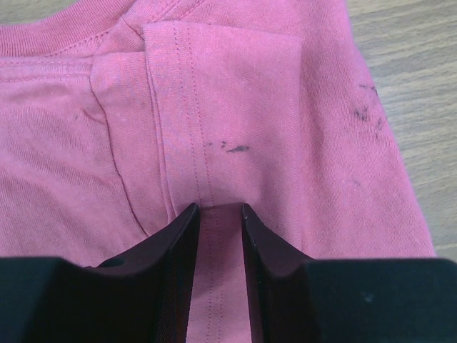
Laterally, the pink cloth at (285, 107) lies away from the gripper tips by 1.4 inches to the right.
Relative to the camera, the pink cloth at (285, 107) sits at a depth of 5.8 inches.
